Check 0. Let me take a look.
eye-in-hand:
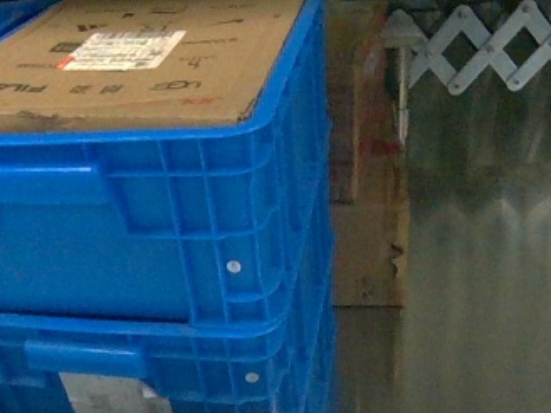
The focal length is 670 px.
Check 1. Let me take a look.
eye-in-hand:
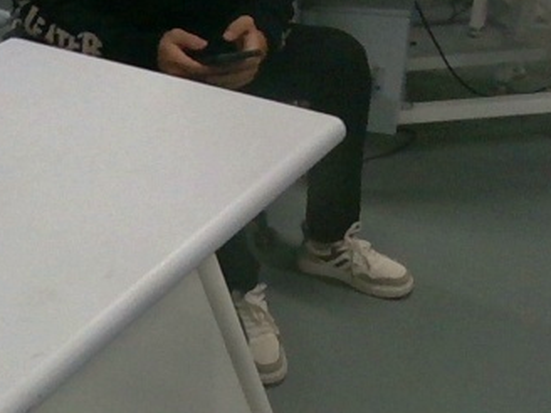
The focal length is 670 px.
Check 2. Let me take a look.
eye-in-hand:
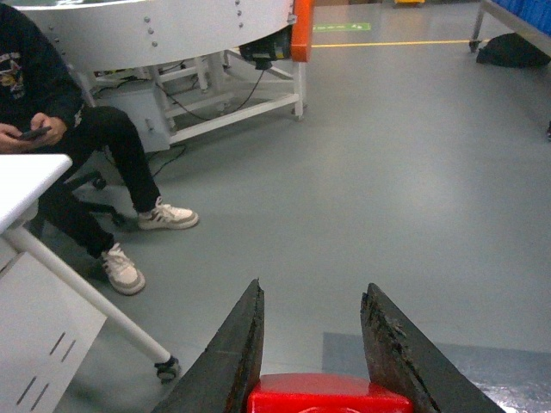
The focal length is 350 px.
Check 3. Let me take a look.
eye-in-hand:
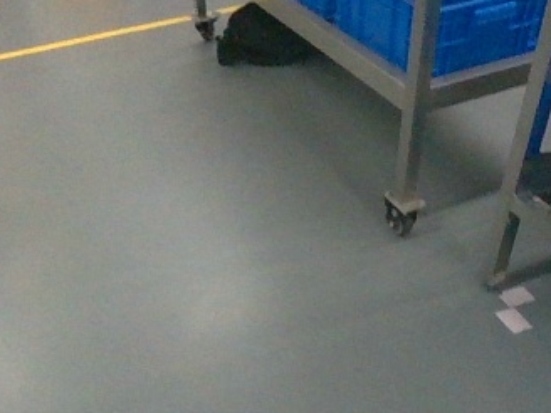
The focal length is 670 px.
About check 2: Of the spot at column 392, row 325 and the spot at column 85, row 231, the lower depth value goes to the spot at column 392, row 325.
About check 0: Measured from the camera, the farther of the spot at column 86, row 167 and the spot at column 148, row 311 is the spot at column 148, row 311.
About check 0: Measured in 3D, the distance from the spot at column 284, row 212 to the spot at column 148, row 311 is 12.9 cm.
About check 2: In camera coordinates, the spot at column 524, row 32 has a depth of 212.7 cm.
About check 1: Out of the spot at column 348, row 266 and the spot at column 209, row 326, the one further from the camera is the spot at column 348, row 266.
